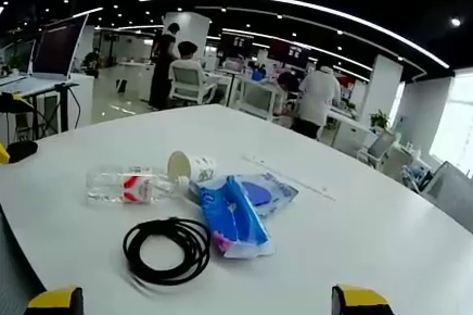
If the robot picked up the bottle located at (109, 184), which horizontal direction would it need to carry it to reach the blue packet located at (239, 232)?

right

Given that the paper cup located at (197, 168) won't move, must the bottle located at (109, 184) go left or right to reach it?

right

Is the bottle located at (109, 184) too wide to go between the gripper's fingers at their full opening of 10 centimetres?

no

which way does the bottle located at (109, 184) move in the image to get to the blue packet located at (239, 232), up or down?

down

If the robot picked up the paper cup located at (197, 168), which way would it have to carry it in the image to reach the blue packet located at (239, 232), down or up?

down

